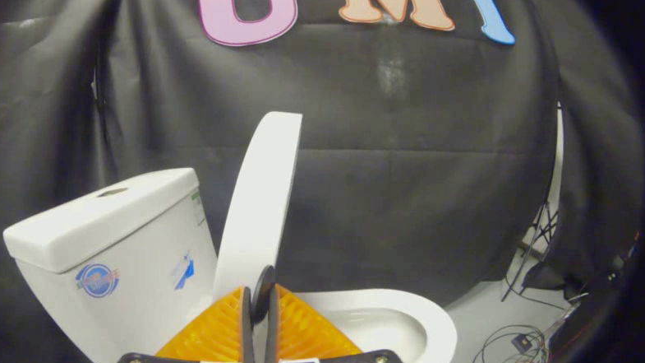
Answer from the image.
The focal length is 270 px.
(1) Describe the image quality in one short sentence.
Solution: The image is somewhat soft and grainy, with dark rounded corners on the right side.
(2) Is the point at (226, 198) at less than 40 centimetres from the camera?
Solution: No.
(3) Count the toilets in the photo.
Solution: There is one toilet.
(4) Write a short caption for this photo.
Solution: A gripper with orange fingers reaches toward a white toilet in front of a black cloth backdrop.
(5) Who is nearer to the camera, the open bowl at (433, 328) or the tank at (121, 243)?
Solution: tank
(6) I'd like to know which is nearer the camera: the point at (70, 290) or the point at (471, 167).
Solution: point at (70, 290)
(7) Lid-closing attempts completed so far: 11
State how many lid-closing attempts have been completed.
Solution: 11 attempts
(8) Tell which is farther away: the point at (48, 186) or the point at (470, 148).
Solution: point at (470, 148)
